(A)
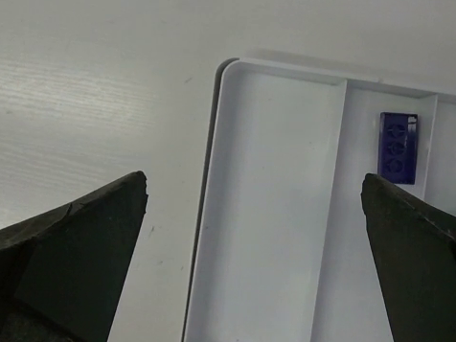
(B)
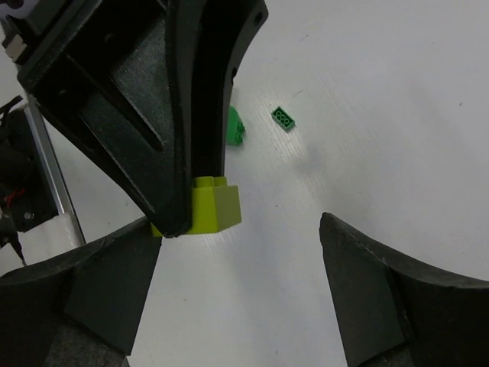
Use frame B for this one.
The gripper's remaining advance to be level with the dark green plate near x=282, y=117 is 252 millimeters.
